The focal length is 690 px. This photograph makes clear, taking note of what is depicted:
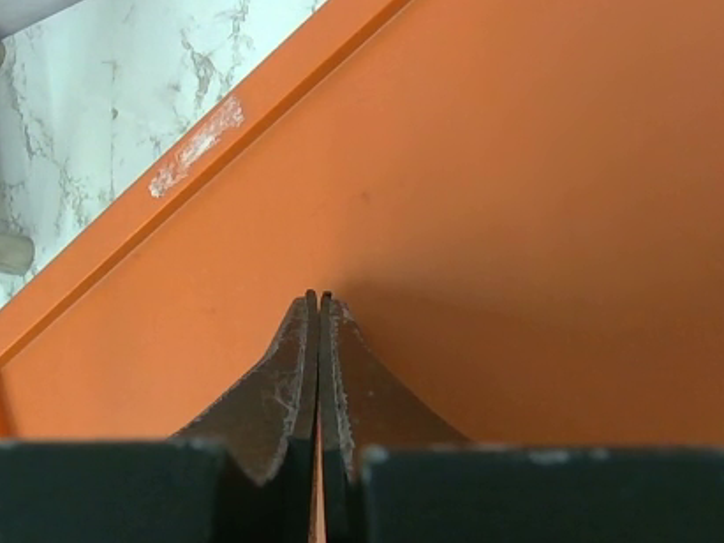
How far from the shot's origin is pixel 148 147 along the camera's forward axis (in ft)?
1.276

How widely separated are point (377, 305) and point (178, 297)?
56mm

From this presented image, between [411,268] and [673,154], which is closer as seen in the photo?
[673,154]

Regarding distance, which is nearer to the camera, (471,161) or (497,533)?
(497,533)

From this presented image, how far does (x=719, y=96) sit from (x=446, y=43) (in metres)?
0.056

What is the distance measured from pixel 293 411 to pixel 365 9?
0.104 m

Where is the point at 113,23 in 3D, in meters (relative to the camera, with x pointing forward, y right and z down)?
(0.418, -0.157, -0.156)

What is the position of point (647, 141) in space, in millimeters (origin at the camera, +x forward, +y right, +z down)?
(129, 53, -24)

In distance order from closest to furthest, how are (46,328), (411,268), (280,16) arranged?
(411,268), (46,328), (280,16)

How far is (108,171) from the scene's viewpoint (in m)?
0.402

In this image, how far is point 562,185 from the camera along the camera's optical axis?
0.136 m

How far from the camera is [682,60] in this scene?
0.128 metres

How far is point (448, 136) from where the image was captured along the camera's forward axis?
0.148 meters

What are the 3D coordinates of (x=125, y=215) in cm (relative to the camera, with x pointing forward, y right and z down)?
(18.2, -6.3, -1.5)

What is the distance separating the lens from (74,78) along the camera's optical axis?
1.405ft

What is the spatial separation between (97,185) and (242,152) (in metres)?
0.267

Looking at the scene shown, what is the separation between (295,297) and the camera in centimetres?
16.0

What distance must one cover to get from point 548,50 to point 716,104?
0.034 metres

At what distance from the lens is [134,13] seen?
410mm

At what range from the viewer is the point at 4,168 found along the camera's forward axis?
0.449 metres

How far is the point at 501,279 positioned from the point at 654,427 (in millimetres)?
38

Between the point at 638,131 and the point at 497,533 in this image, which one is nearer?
the point at 497,533

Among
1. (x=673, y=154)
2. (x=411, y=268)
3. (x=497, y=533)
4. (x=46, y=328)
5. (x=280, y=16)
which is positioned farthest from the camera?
(x=280, y=16)
